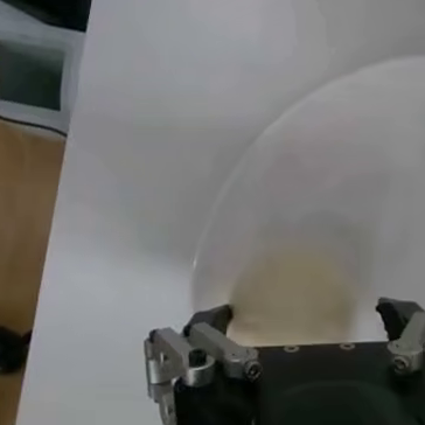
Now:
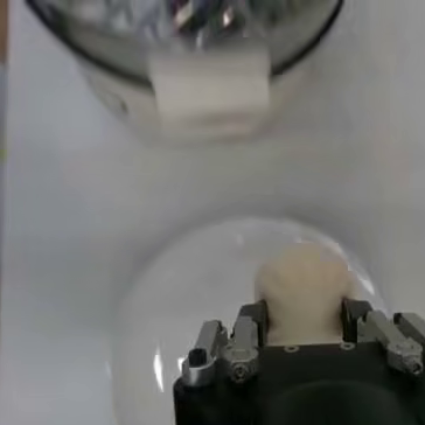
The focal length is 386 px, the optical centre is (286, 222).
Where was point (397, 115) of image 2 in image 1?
out of view
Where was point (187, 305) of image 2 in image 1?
[343, 192]
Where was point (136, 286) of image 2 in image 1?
[271, 136]
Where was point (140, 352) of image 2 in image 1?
[253, 246]
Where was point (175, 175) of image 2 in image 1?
out of view
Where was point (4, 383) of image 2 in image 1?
[59, 234]
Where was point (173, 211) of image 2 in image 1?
[353, 33]
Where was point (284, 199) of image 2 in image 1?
out of view
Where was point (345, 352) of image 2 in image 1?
on the gripper
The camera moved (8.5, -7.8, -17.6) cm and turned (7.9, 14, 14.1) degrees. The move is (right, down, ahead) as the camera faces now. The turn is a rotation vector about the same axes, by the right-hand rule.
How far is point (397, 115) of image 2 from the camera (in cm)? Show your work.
Match in image 1: out of view, so can't triangulate
Estimated depth ≈ 53.1 cm
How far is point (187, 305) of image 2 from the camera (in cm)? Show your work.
Match in image 1: (343, 192)
Lens distortion: small
Without the rotation = (343, 192) rotated by (-7.9, -14, -14.1) degrees = (247, 244)
Parallax in y = 244 - 305 = -61 px
Pixels from centre = 244 - 222 = 22 px
Depth = (focal length × move down - pixels from centre × move ahead) / parallax = (386 × (-7.8) - 22 × (-17.6)) / (-61) = (-3010.8 - (-387.2)) / (-61) = -2623.6 / (-61) = 43.0 cm
